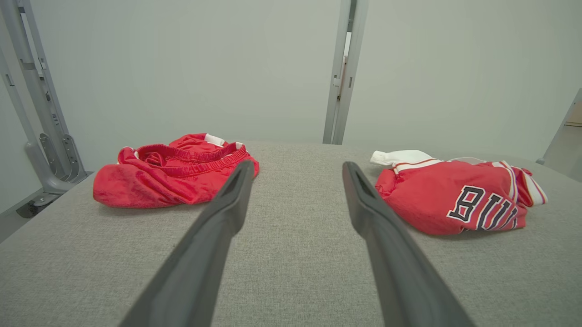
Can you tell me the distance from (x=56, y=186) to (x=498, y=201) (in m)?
1.253

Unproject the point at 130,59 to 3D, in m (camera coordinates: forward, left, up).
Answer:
(0.727, 0.540, 0.326)

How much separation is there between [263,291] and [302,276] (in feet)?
0.139

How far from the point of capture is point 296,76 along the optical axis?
771mm

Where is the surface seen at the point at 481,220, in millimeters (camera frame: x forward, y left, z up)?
(272, -240, -82)

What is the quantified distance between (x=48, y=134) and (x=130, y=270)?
975 mm

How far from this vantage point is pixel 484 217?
275 millimetres

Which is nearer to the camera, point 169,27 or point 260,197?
point 260,197

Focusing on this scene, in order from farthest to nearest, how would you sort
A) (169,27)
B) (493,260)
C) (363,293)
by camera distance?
(169,27) → (493,260) → (363,293)

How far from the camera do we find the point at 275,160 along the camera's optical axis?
17.27 inches

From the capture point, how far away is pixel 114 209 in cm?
29.5

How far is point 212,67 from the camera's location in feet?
2.460

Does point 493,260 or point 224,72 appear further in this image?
point 224,72

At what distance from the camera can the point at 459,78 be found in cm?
78.3

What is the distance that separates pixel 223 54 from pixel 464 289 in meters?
0.808

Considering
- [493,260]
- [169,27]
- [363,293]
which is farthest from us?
[169,27]

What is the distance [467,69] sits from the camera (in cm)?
77.1

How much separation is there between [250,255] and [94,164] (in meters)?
1.007

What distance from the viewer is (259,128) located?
848mm

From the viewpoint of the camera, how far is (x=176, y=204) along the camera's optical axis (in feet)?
0.969

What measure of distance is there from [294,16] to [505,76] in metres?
0.802

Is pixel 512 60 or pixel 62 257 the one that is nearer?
pixel 62 257

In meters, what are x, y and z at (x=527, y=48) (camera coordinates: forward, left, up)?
(0.743, -0.847, 0.387)
